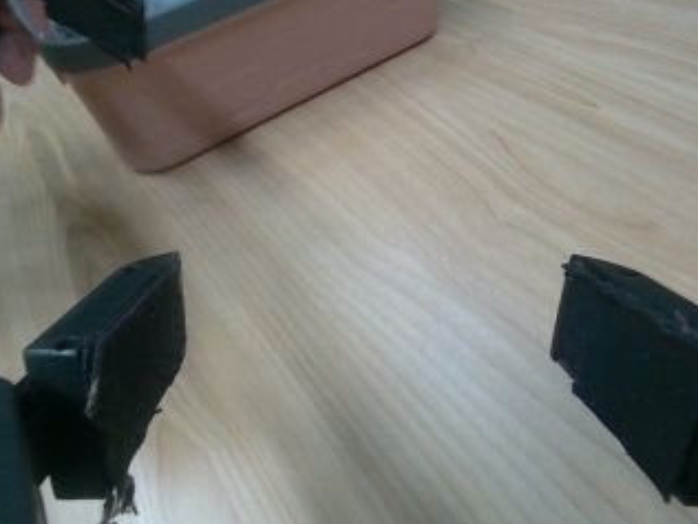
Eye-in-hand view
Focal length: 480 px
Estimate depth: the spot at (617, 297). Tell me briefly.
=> 8.0 cm.
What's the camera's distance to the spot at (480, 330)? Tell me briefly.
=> Depth: 20.2 cm.
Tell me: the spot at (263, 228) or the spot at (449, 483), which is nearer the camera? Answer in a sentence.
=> The spot at (449, 483) is nearer the lens.
